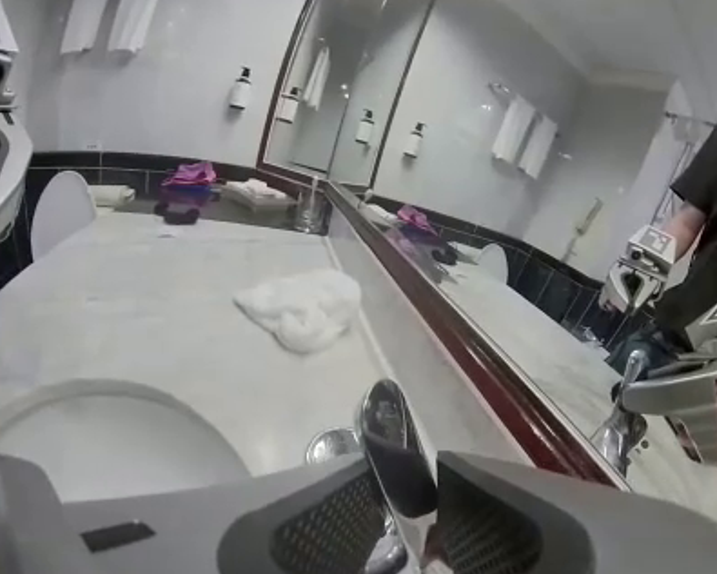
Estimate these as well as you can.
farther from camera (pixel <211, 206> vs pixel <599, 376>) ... pixel <211, 206>
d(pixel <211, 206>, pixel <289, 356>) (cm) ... 71.7
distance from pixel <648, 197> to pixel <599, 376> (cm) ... 145.9
